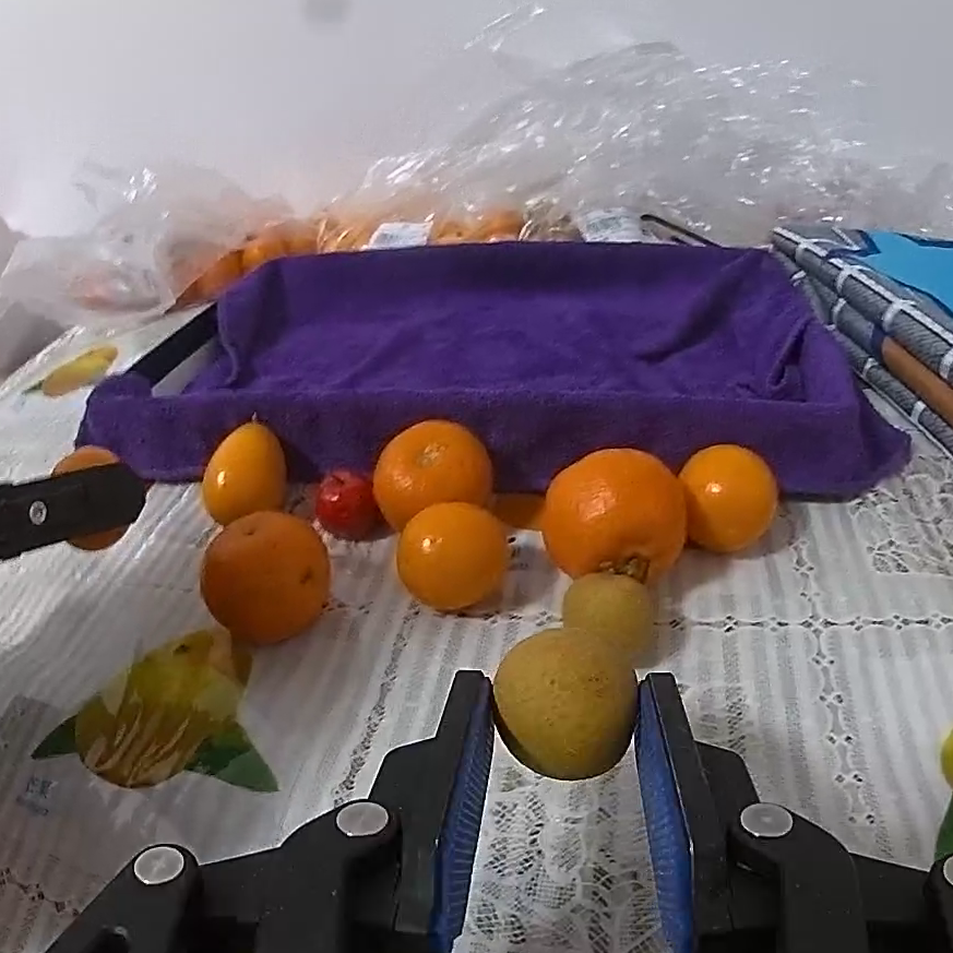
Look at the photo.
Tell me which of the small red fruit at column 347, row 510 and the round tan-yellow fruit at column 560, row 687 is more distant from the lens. My answer is the small red fruit.
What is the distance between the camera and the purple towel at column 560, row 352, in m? The depth is 0.332 m.
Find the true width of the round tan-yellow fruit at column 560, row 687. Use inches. It's about 0.9 in across.
